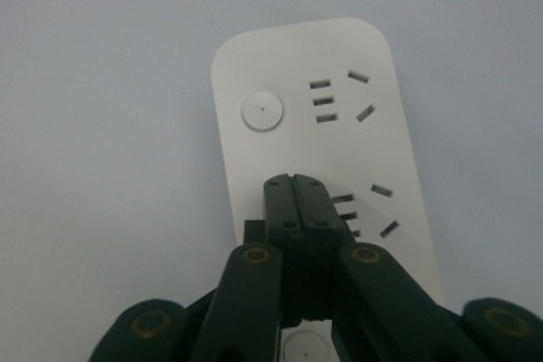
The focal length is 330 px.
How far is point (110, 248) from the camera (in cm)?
14.4
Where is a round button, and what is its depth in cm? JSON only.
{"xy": [261, 112], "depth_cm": 11.5}
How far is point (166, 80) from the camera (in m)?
0.151
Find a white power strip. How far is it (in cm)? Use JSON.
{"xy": [299, 91], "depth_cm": 11.6}
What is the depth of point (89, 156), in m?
0.148
